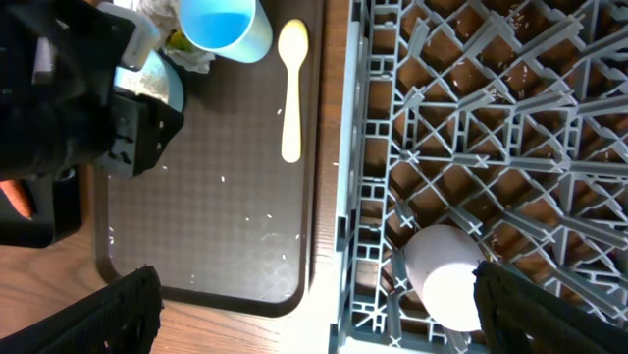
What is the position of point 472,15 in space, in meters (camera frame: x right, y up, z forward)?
(0.161, 0.159, 0.315)

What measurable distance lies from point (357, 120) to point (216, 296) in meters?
0.289

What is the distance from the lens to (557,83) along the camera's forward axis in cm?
28.9

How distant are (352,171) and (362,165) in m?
0.061

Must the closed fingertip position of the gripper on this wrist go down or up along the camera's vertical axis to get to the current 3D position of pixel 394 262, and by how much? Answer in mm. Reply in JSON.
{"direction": "down", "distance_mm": 49}

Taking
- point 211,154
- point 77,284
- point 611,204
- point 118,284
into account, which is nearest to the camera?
point 118,284

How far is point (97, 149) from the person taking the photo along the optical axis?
24.9 cm

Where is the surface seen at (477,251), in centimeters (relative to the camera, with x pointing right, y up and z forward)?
(14.3, -6.5, 27.1)

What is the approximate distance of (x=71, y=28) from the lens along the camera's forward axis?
210 millimetres

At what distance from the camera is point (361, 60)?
0.279 m

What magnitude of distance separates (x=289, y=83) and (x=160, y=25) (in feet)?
0.520

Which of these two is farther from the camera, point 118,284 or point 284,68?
point 284,68

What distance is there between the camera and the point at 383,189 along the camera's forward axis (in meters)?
0.345

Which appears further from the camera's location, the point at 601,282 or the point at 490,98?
the point at 601,282

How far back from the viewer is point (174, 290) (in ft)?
1.380

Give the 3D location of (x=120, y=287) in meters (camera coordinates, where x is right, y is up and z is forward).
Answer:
(-0.049, -0.029, 0.081)

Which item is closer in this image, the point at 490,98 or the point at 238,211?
the point at 490,98

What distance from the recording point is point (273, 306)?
39.3 centimetres

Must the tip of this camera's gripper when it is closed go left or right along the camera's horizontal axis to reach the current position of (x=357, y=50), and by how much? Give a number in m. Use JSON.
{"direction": "right", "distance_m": 0.038}

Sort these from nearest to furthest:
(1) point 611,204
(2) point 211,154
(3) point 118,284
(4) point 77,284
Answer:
1. (3) point 118,284
2. (1) point 611,204
3. (2) point 211,154
4. (4) point 77,284

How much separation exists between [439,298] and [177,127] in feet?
0.979

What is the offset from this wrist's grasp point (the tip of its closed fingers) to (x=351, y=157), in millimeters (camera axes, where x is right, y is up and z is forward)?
(35, 50, 176)

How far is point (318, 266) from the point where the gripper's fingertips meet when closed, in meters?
0.293

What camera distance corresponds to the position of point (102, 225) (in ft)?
1.428

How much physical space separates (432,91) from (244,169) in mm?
227

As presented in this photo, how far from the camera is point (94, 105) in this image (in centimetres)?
23.9

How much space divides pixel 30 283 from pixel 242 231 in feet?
1.182
